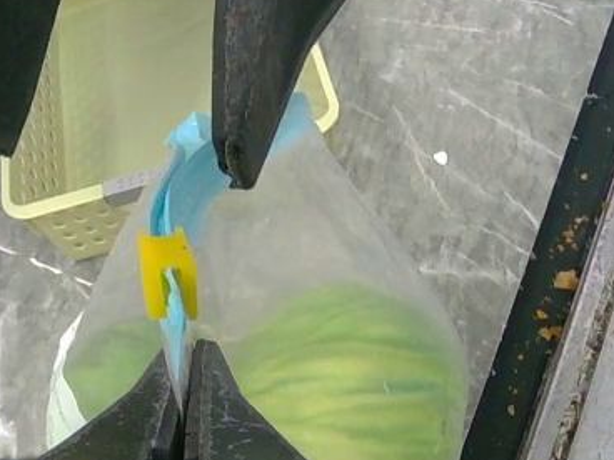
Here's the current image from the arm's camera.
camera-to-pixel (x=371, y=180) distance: 46cm
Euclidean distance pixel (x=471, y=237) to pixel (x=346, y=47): 19cm
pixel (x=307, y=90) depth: 45cm
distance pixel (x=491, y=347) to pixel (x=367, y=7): 29cm
